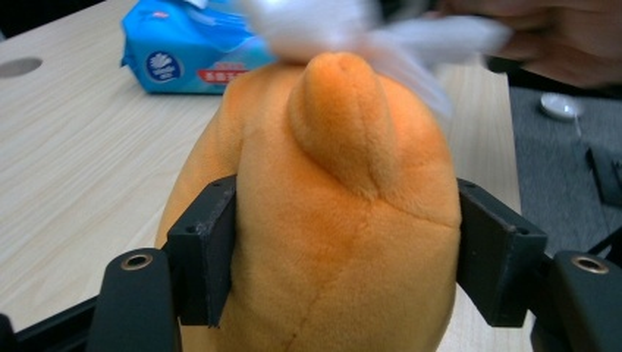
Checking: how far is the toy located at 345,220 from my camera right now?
It's 0.070 metres away.
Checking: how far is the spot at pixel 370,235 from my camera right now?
It's 0.070 metres away.
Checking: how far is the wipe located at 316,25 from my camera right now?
It's 0.102 metres away.
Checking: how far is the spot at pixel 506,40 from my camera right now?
It's 0.154 metres away.
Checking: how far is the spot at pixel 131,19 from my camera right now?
It's 0.276 metres away.
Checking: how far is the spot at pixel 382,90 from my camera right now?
It's 0.072 metres away.
